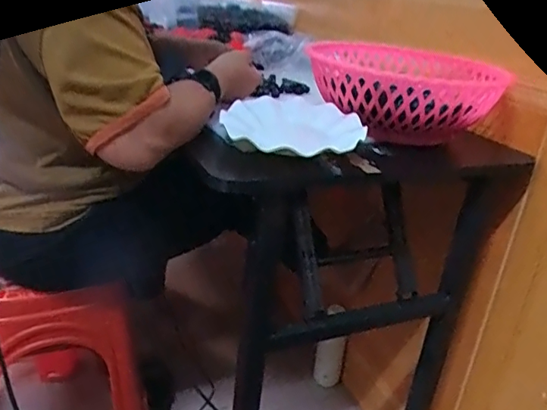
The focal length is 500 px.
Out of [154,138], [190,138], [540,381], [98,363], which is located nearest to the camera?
[154,138]

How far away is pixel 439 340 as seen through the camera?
2.802ft

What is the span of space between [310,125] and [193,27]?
89.6 centimetres

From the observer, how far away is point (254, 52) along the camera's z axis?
3.643 ft

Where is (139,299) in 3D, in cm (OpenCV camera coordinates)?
(-30.1, 21.1, 112.4)

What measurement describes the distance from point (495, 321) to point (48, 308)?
2.371 feet

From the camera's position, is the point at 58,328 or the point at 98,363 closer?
the point at 58,328

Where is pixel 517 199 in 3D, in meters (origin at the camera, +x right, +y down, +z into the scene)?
(0.375, -0.009, 0.774)

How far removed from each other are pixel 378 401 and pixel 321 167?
0.748 metres

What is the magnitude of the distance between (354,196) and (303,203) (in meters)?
0.087

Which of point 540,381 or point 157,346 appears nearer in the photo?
point 540,381

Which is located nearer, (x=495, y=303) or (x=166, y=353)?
(x=495, y=303)

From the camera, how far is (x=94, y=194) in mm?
733

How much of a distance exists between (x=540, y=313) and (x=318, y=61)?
50.4cm

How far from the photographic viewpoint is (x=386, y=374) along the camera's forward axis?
1.149 metres

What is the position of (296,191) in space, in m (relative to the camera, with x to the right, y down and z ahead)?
(0.031, -0.019, 0.675)

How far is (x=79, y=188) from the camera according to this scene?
0.710 metres

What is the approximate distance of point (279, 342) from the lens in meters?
0.714

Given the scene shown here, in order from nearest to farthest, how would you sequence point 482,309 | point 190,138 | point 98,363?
point 190,138
point 482,309
point 98,363

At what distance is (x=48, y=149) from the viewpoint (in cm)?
68.0

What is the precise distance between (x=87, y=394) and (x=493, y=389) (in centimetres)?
89.4

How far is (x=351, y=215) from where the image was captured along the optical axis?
29.56 inches

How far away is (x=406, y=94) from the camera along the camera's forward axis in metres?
0.649
